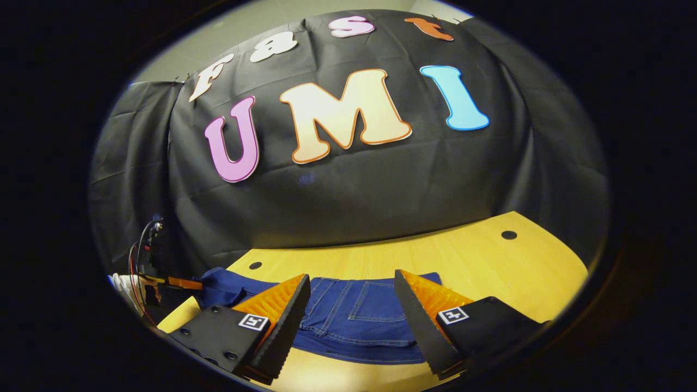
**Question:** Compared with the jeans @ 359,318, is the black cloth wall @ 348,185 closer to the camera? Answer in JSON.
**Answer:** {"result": false}

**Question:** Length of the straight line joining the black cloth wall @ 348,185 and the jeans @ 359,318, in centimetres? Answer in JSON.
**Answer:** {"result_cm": 38.4}

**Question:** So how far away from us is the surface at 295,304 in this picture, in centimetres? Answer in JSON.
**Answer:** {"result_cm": 9.6}

